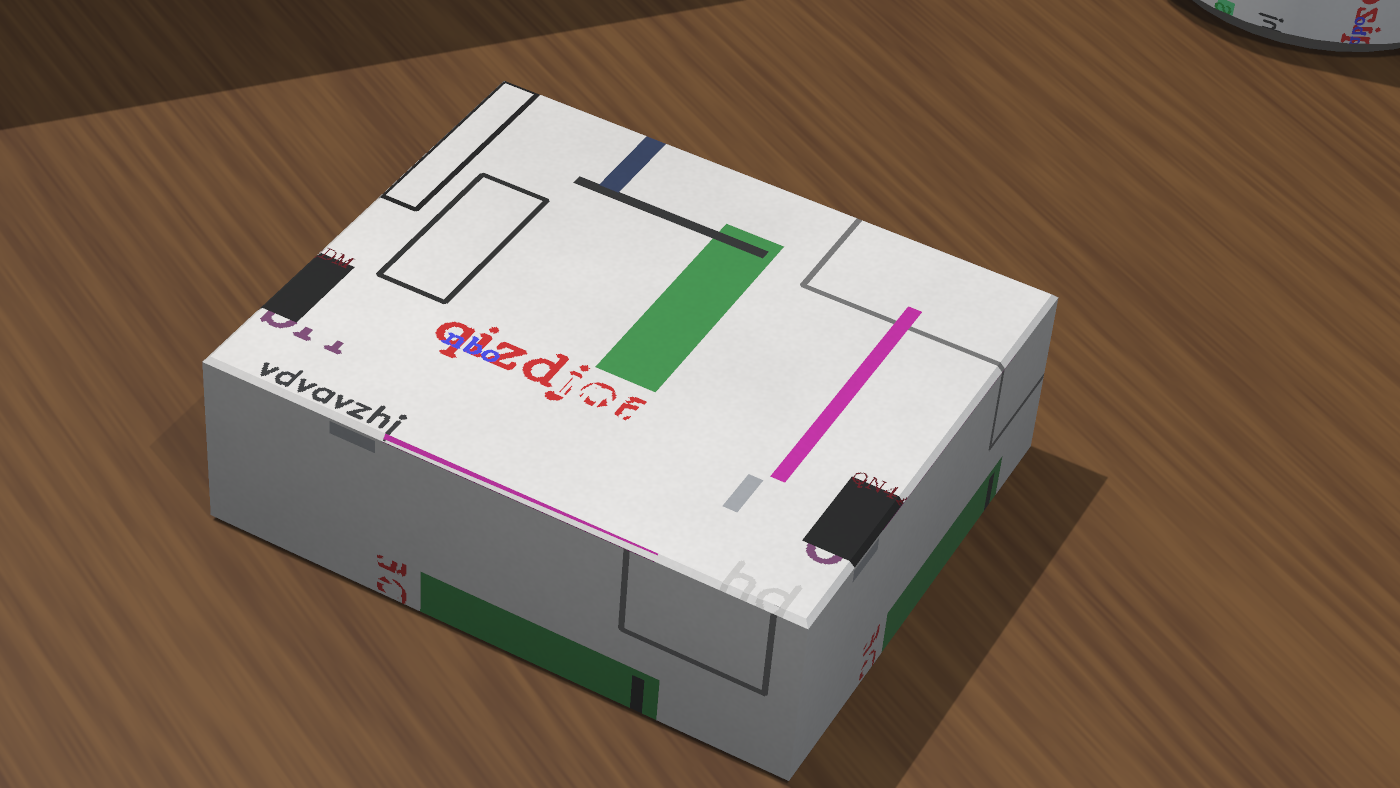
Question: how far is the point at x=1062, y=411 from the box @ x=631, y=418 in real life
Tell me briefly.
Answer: roughly 8 centimetres

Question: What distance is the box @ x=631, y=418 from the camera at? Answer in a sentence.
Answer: The box @ x=631, y=418 sits about 42 centimetres away.

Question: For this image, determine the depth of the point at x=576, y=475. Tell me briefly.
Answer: 41 centimetres or so.

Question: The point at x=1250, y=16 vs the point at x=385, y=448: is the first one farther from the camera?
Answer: Yep

